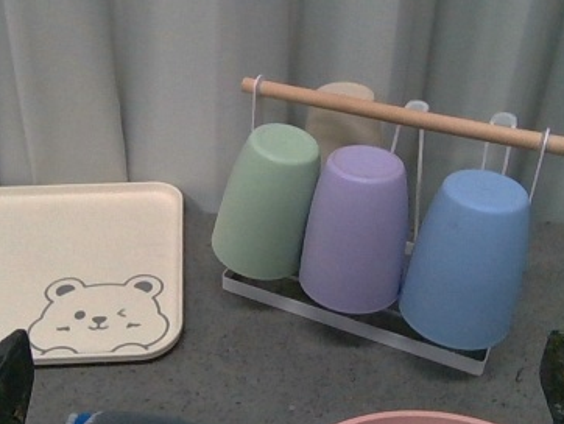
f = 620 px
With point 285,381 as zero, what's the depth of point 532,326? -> 2.9 in
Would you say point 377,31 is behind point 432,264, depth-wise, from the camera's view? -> yes
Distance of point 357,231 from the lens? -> 16.8 in
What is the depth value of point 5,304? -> 20.5 in
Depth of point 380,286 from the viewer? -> 17.7 in
